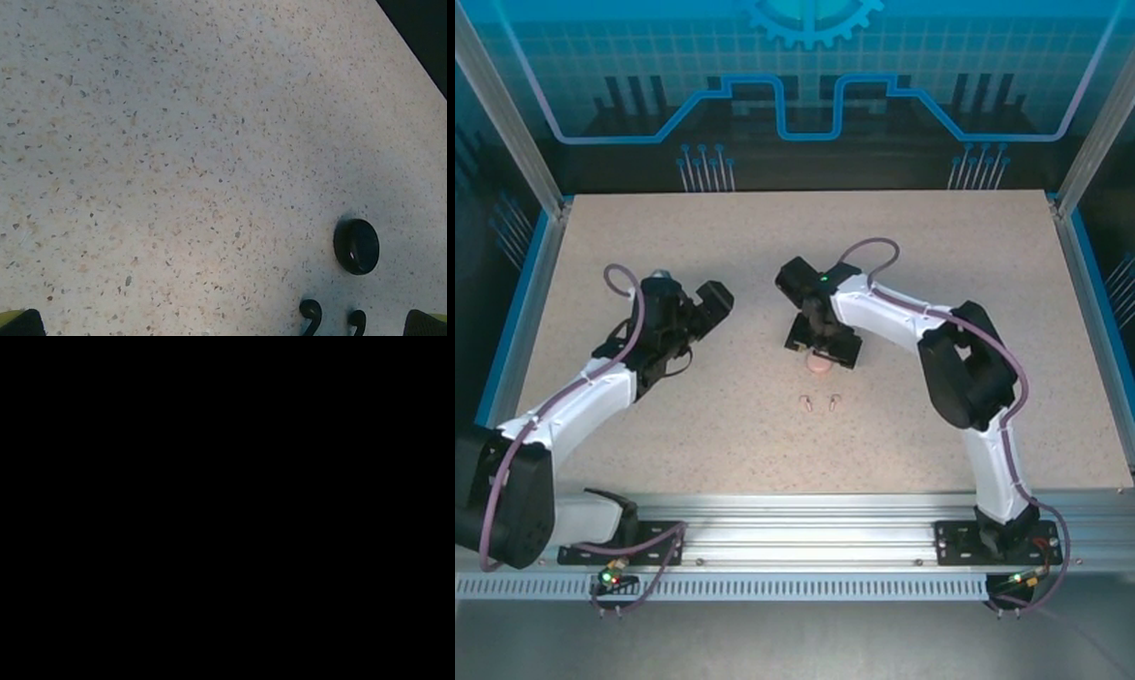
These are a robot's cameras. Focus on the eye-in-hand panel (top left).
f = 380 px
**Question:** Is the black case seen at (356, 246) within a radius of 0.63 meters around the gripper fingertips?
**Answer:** Yes.

